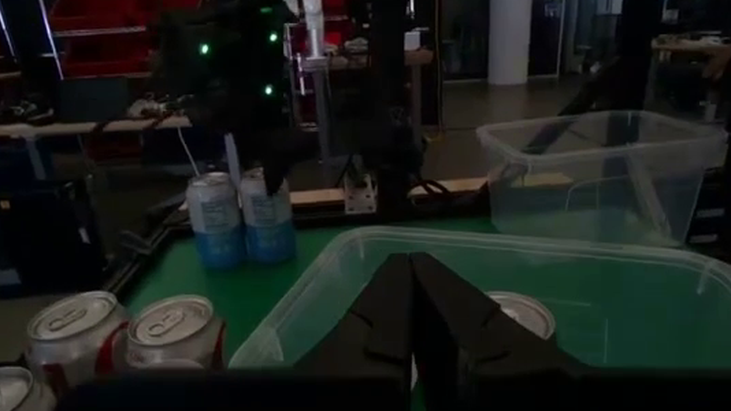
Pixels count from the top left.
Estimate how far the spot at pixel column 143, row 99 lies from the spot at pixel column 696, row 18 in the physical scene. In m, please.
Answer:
Around 4.68 metres.
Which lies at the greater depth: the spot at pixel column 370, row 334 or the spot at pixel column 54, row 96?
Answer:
The spot at pixel column 54, row 96.
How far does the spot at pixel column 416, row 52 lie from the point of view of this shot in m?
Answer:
Around 2.49 metres.
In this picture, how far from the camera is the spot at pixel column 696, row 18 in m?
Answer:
Around 3.99 metres.
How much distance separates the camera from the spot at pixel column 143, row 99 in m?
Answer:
Around 2.57 metres.
